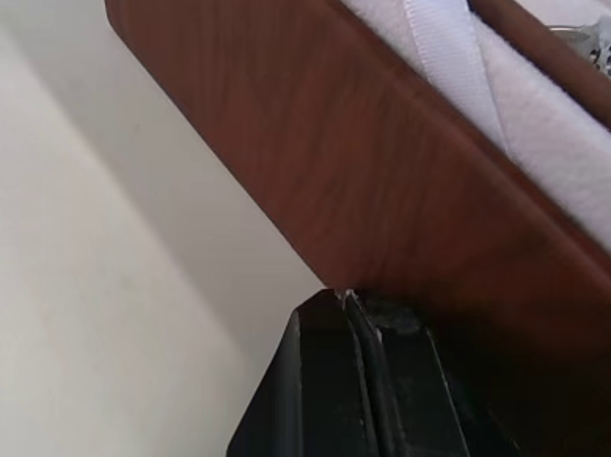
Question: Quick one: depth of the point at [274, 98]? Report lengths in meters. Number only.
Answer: 0.092

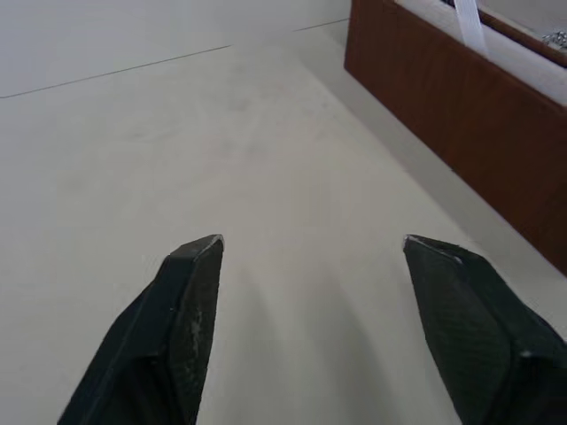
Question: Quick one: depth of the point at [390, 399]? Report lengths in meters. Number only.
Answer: 0.111

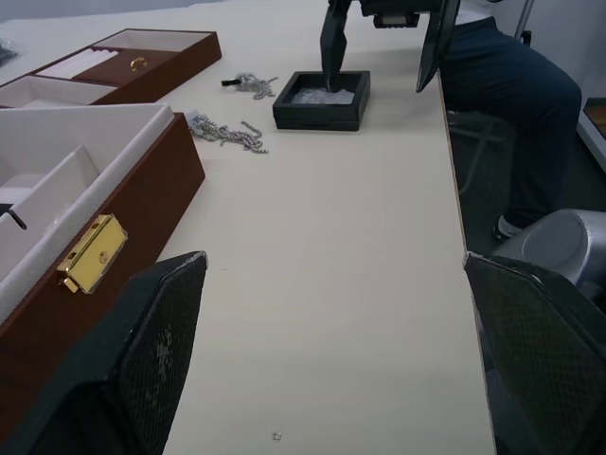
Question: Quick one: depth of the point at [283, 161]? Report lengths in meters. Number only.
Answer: 0.270

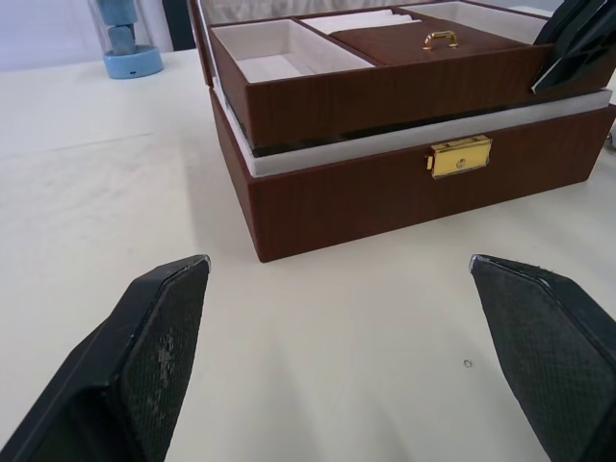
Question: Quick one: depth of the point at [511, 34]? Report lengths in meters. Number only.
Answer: 0.264

